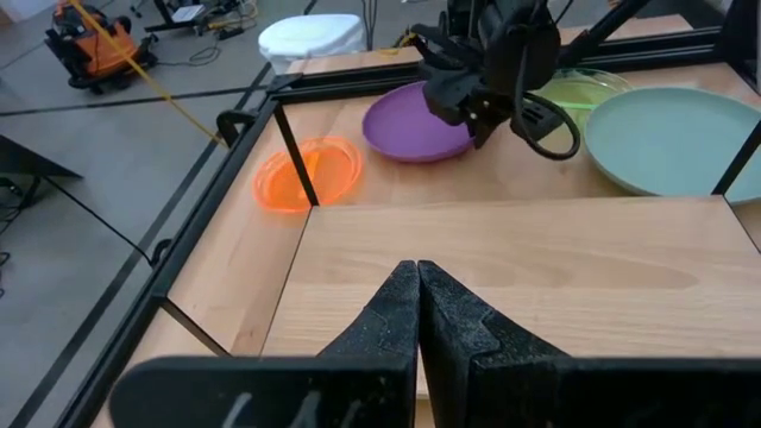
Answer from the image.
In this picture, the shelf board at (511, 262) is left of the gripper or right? right
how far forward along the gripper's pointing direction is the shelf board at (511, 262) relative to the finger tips 21.5 cm
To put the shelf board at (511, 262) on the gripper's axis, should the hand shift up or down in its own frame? down
